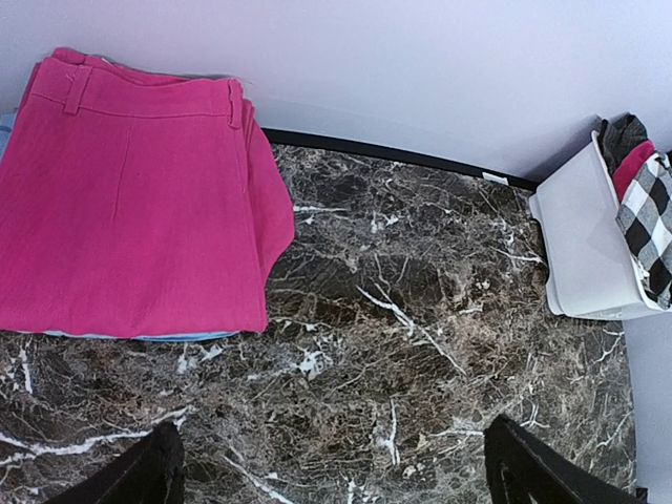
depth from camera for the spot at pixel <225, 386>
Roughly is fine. 29 cm.
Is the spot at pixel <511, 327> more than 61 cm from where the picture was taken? Nope.
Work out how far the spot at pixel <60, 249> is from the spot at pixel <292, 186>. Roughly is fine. 24 cm.
